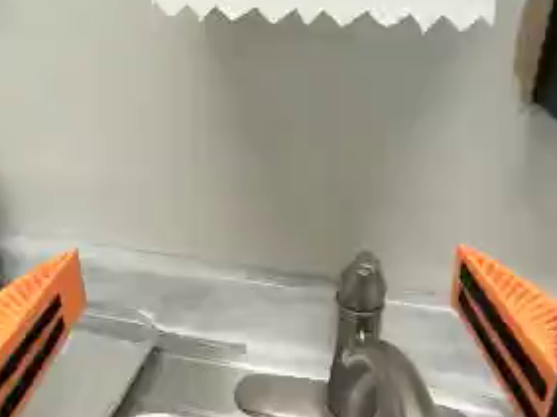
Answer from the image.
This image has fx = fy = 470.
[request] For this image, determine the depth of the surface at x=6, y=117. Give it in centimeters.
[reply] The surface at x=6, y=117 sits about 58.0 centimeters away.
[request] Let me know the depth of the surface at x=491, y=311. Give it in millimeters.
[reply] Maybe 157 millimeters.
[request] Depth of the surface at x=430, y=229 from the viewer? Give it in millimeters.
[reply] It's 540 millimeters away.
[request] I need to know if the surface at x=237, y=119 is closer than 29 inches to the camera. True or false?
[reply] true
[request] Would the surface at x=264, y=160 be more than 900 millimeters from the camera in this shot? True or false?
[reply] false
